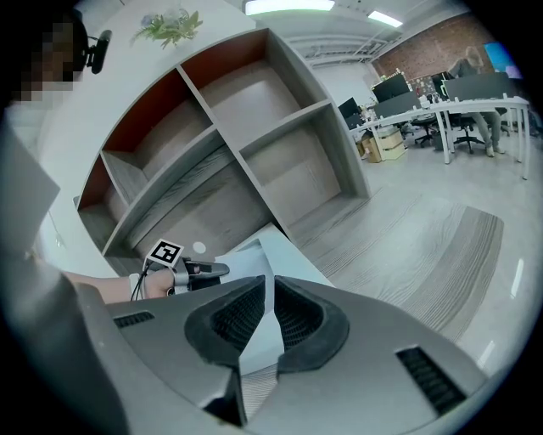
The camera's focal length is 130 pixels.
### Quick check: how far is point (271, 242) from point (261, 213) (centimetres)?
14.0

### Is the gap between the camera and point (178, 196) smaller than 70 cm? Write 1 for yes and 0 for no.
1

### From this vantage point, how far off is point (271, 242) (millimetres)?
302

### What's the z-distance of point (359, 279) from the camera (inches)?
6.6

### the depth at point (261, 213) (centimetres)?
41.8

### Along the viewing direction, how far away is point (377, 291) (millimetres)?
136

